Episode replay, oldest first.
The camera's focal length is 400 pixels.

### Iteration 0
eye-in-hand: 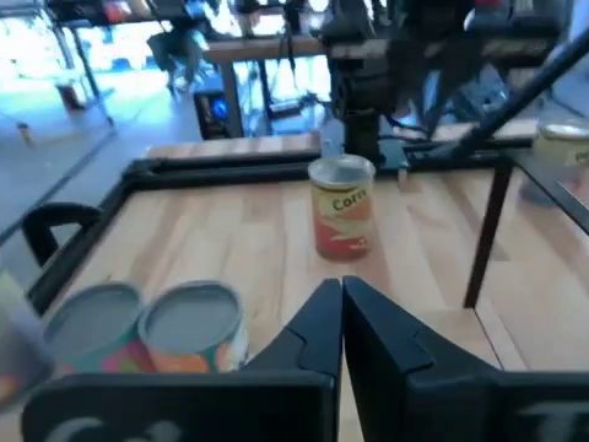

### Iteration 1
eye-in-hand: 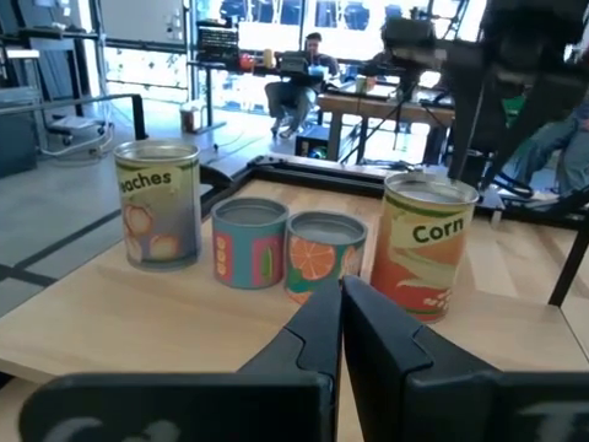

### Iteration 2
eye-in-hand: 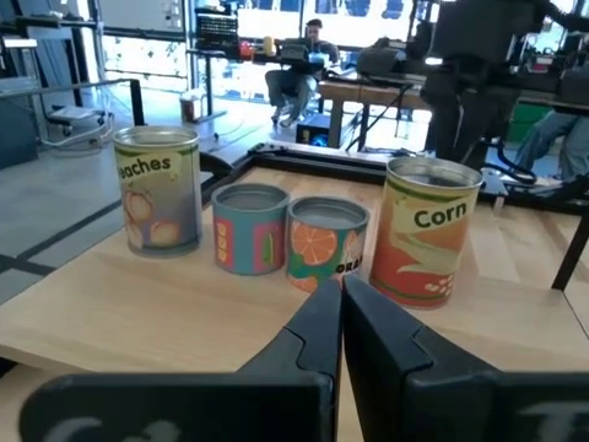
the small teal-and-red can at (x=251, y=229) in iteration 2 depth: 0.3 m

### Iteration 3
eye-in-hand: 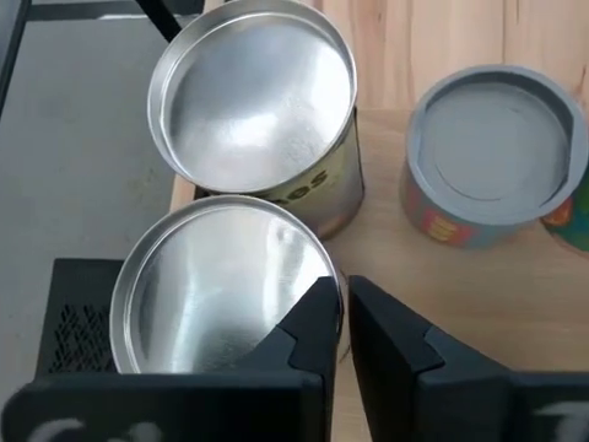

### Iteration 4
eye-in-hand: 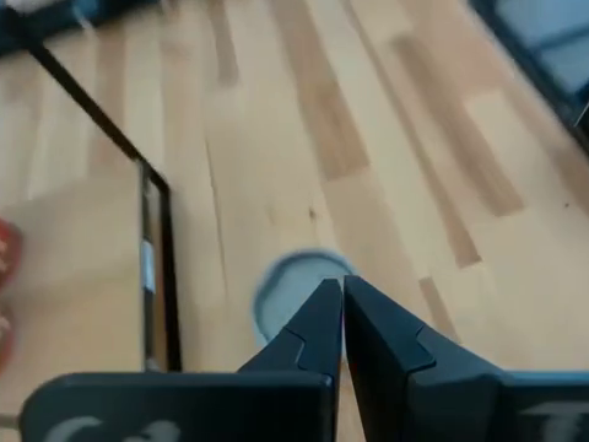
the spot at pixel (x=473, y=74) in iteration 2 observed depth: 0.3 m
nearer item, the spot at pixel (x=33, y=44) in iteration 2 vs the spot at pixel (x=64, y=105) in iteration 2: The spot at pixel (x=33, y=44) in iteration 2
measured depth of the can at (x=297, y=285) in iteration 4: 0.3 m
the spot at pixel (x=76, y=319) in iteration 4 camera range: 0.3 m
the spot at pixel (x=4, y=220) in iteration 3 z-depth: 1.2 m
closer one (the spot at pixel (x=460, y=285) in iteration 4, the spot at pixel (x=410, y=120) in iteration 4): The spot at pixel (x=460, y=285) in iteration 4
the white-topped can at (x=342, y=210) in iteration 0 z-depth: 0.4 m
